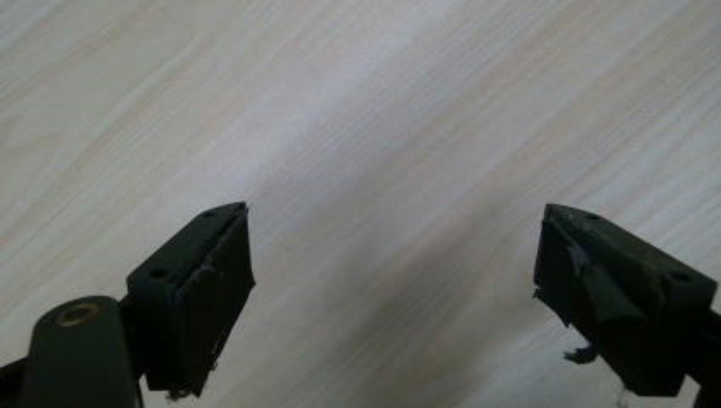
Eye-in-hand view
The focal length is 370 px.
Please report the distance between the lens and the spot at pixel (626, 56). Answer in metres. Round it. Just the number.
0.14
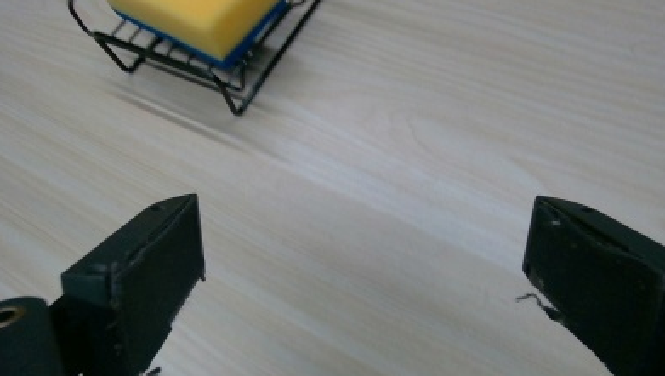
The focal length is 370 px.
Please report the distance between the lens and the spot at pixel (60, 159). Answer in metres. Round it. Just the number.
0.26
